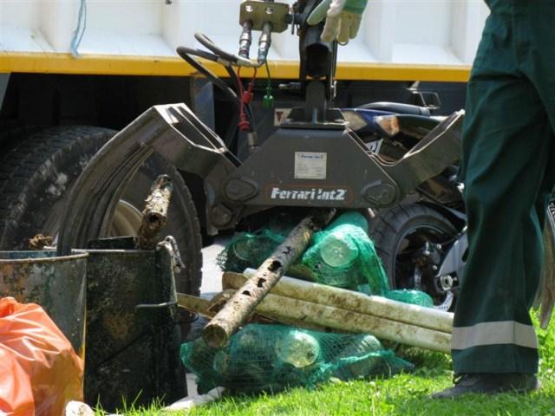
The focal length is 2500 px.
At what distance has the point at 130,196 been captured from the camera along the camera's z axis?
11508 mm

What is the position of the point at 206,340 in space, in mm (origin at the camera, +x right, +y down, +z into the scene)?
(-217, 406, 7680)

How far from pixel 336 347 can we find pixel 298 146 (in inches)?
43.8

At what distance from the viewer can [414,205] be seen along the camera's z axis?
40.9ft

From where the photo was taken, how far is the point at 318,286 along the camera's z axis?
9.47m

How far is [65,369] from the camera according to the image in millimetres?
7125

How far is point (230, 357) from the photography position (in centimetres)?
863

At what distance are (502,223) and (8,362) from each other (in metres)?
1.62

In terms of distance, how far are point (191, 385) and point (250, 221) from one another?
74 centimetres

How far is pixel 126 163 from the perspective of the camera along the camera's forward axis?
10.1m

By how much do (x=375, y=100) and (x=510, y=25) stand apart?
6.88 metres

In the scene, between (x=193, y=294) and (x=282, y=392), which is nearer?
(x=282, y=392)

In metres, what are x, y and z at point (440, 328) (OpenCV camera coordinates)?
(0.62, 0.45, 9.46)

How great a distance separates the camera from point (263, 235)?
396 inches

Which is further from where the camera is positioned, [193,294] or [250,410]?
[193,294]

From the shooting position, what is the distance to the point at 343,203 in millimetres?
10031

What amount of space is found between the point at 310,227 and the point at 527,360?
8.68ft

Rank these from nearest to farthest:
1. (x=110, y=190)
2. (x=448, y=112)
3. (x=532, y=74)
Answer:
(x=532, y=74) → (x=110, y=190) → (x=448, y=112)

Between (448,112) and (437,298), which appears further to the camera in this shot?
(448,112)

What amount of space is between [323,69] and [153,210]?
69.8 inches

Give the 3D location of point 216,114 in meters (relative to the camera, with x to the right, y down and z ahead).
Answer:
(-0.32, -0.49, 13.06)

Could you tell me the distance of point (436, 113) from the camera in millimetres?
14797

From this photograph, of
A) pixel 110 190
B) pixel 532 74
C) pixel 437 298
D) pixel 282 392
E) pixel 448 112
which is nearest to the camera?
pixel 532 74
